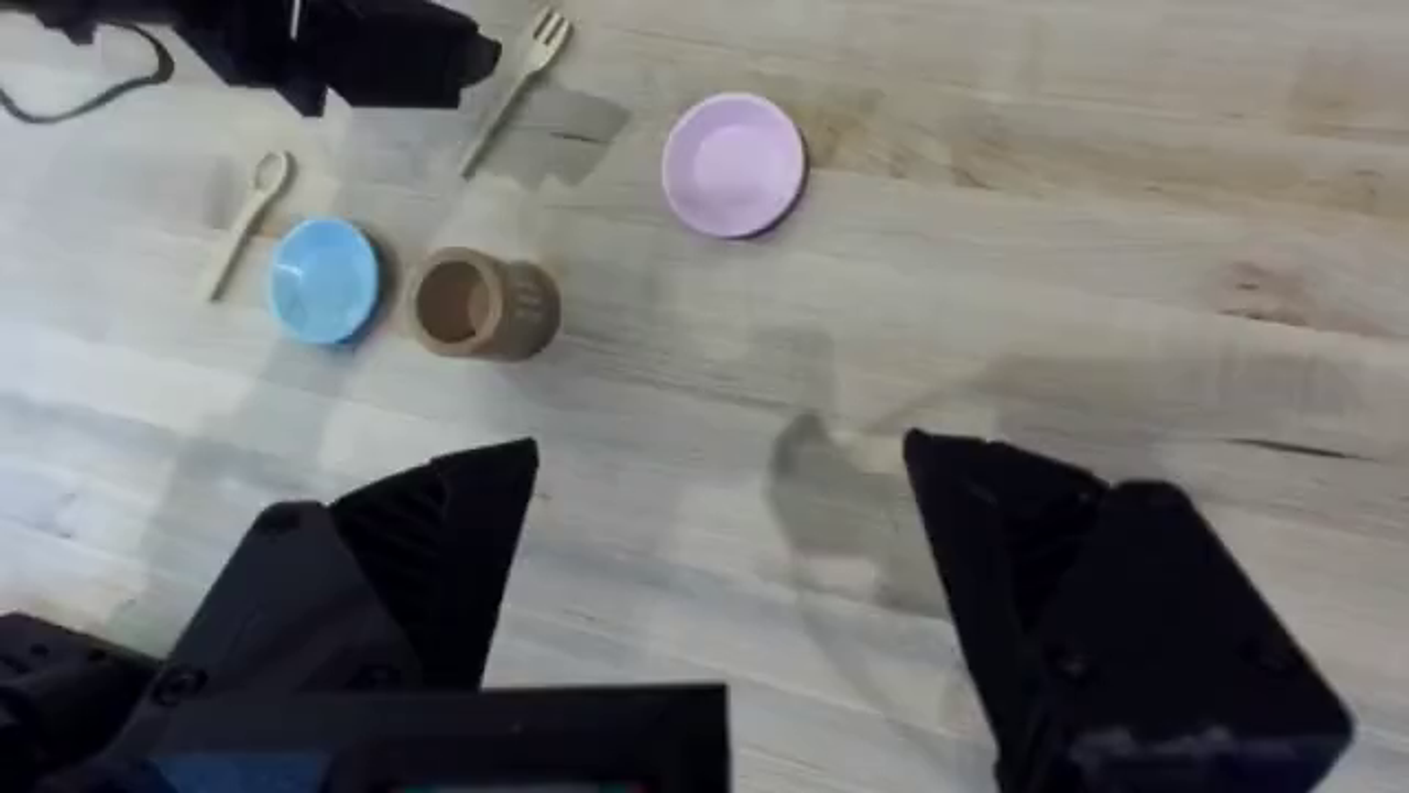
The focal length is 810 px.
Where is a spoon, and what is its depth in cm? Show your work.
Pixel: (276, 166)
Endpoints: (208, 301), (282, 153)
Size in the image = √((282 − 208)² + (301 − 153)²) = 165 px
Actual size ≈ 10.8 cm
Depth = focal length × actual size ÷ size in the image = 810 × 10.8 ÷ 165 = 53.0 cm
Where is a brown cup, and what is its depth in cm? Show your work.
Pixel: (467, 305)
Endpoints: (409, 298), (561, 311)
Size in the image = √((561 − 409)² + (311 − 298)²) = 153 px
Actual size ≈ 8.1 cm
Depth = focal length × actual size ÷ size in the image = 810 × 8.1 ÷ 153 = 42.9 cm
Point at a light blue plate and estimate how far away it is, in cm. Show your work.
Pixel: (324, 285)
Endpoints: (323, 219), (323, 342)
Size in the image = 342 − 219 = 123 px
Actual size ≈ 7.6 cm
Depth = focal length × actual size ÷ size in the image = 810 × 7.6 ÷ 123 = 50.0 cm
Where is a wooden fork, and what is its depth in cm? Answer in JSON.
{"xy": [551, 42], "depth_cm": 47.4}
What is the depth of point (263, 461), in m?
0.512
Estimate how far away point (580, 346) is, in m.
0.467
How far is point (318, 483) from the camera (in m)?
0.503
